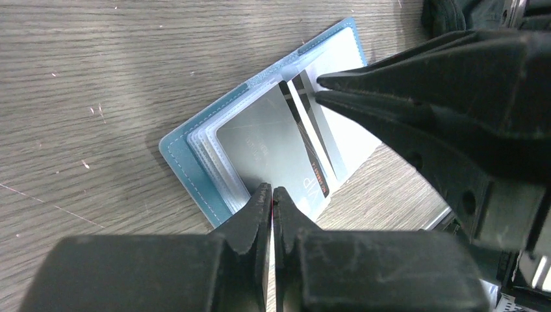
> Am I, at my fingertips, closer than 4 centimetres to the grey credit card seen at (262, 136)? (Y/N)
Y
